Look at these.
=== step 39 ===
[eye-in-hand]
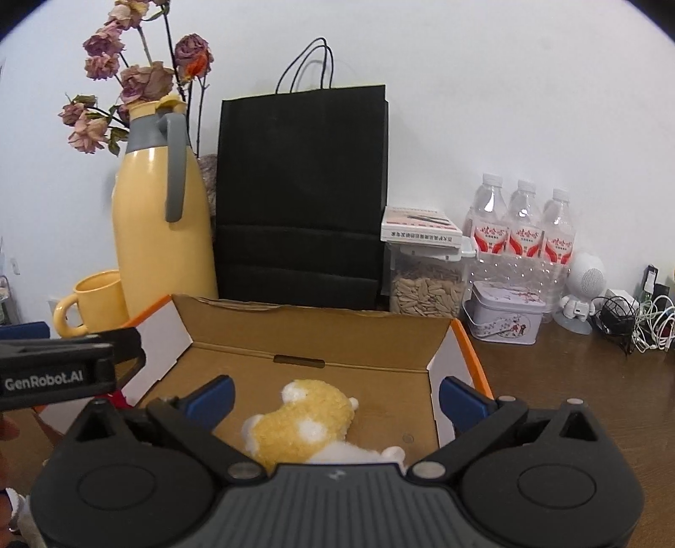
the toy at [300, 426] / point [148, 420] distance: 5 in
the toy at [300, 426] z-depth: 7 in
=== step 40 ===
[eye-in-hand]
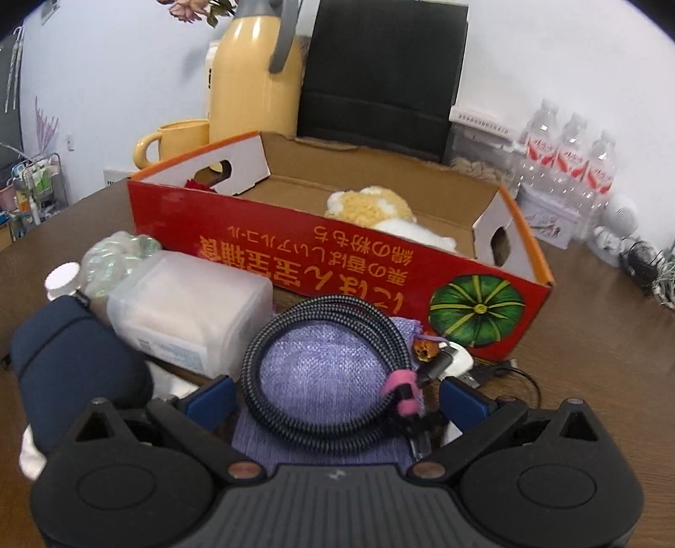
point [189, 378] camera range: 6 in
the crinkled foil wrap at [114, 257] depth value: 6 in
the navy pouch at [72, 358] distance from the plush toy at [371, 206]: 9 in
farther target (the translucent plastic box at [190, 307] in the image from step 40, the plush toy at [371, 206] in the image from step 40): the plush toy
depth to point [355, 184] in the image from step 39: 15 in
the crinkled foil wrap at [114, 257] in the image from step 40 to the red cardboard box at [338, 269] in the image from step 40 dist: 6 in
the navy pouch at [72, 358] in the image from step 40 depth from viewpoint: 4 in
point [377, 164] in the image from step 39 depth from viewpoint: 14 in
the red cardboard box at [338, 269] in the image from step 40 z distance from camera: 8 in
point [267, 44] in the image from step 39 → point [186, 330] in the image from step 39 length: 20 in
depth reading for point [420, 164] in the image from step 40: 13 in
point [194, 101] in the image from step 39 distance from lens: 18 in
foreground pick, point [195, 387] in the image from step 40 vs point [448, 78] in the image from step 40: point [195, 387] in the image from step 40
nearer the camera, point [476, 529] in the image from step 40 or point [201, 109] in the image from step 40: point [476, 529] in the image from step 40
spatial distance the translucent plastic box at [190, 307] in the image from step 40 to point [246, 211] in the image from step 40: 3 in
